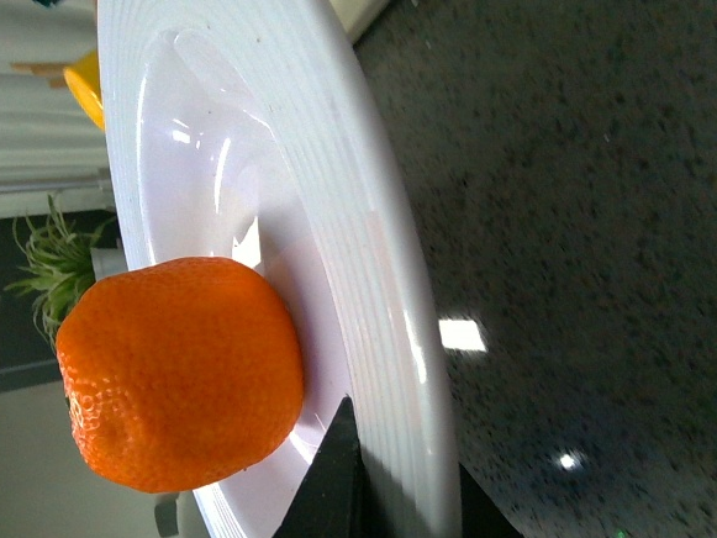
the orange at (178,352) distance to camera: 13 centimetres
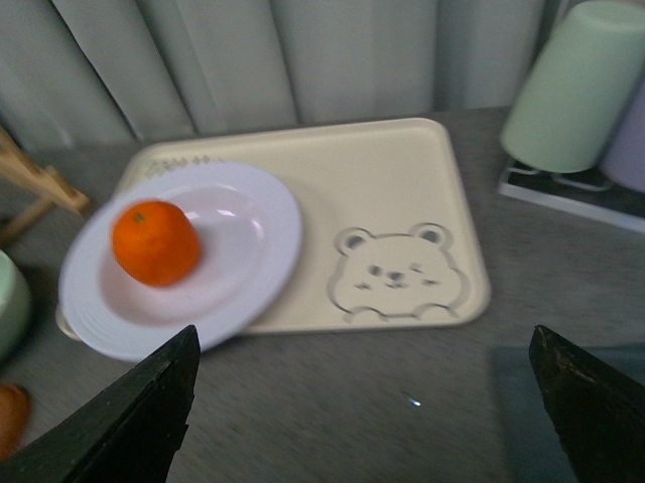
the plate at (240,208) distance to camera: 43 centimetres
